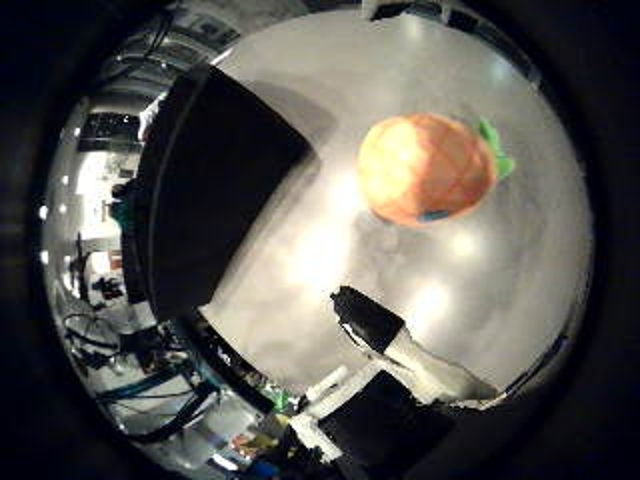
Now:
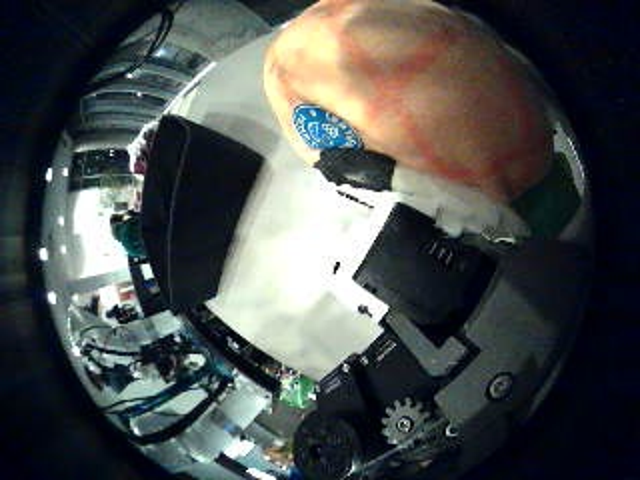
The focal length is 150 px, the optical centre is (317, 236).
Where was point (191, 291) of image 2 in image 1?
[181, 300]
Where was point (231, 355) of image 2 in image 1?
[218, 365]
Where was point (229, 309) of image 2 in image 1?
[224, 320]
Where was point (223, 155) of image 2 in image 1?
[257, 123]
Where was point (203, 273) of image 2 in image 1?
[198, 282]
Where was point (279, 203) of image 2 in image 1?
[321, 212]
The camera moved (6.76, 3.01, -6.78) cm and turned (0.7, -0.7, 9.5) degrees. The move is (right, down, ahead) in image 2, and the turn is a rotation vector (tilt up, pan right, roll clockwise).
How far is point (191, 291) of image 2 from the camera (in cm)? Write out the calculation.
In image 1: (181, 300)
Lens distortion: too large to triangulate
Estimated depth ≈ 25.7 cm
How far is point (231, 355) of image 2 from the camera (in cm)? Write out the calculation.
In image 1: (218, 365)
Lens distortion: too large to triangulate
Estimated depth ≈ 34.9 cm
